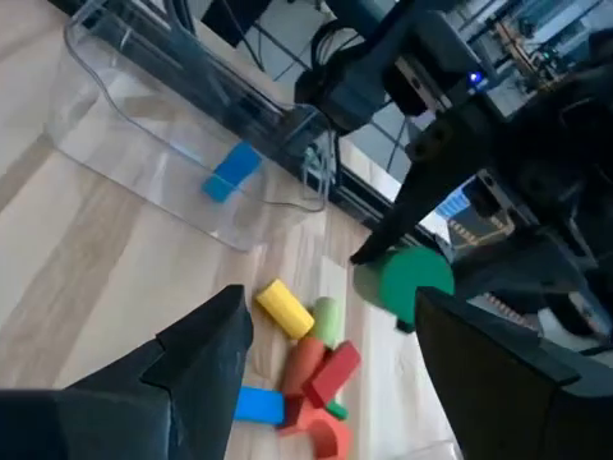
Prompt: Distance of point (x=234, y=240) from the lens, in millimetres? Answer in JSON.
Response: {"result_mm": 446}

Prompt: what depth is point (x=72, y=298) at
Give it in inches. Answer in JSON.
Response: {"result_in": 12.1}

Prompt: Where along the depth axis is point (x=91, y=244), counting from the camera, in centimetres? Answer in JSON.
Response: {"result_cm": 33.7}

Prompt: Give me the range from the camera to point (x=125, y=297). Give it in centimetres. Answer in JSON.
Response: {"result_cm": 33.6}

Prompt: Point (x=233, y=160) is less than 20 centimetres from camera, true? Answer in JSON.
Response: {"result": false}

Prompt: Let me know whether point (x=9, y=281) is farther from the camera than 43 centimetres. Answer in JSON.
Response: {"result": false}

